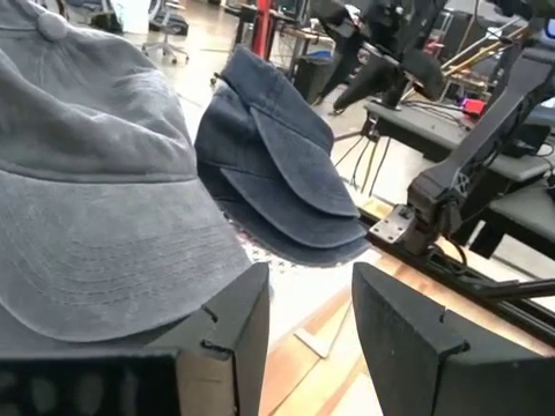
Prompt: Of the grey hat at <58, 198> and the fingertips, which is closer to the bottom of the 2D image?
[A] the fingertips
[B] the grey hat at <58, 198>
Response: [A]

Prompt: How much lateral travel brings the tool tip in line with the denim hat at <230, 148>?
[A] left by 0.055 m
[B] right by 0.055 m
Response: [A]

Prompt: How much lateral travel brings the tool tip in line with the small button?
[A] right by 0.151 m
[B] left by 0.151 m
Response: [B]

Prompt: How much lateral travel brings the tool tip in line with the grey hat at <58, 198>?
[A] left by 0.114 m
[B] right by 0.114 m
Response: [A]

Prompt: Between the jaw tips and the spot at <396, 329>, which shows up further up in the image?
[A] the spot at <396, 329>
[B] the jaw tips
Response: [B]

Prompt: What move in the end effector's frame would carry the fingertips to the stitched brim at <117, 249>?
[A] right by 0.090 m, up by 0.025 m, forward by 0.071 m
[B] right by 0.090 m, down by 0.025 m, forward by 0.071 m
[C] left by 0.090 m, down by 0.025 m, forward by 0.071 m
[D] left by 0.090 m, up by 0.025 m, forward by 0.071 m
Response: [C]

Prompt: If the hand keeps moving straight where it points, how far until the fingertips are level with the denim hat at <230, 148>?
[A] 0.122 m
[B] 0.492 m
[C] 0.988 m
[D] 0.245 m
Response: [D]

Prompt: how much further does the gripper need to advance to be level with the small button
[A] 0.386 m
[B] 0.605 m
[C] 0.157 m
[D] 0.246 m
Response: [C]

